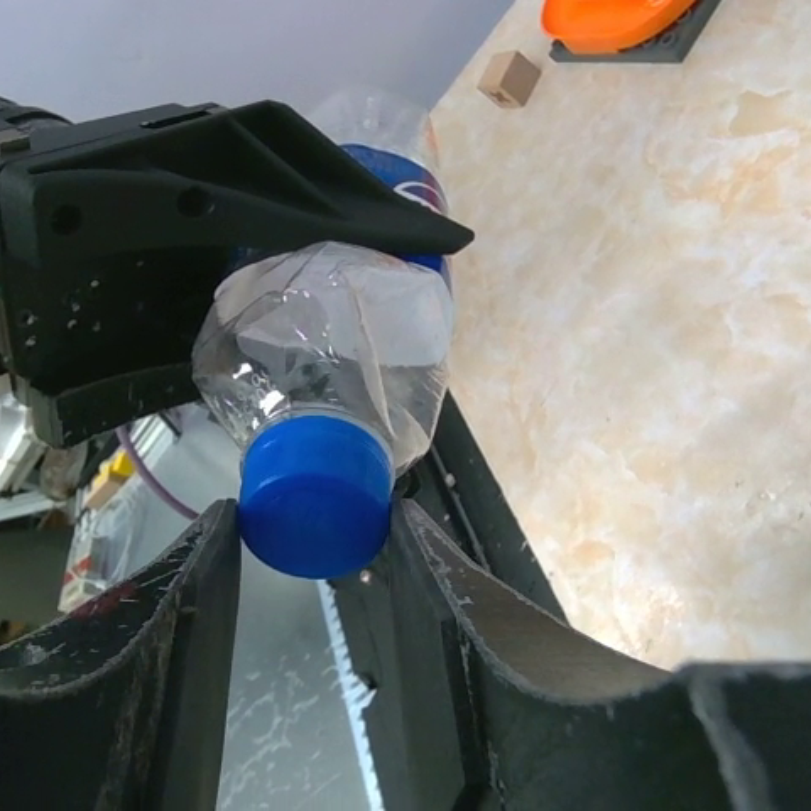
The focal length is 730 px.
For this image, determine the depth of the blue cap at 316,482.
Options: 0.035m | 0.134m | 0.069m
0.134m
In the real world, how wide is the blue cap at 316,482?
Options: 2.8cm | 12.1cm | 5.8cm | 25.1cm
2.8cm
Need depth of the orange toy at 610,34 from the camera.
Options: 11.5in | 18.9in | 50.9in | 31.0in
18.9in
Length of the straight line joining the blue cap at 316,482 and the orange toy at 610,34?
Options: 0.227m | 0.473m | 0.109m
0.473m
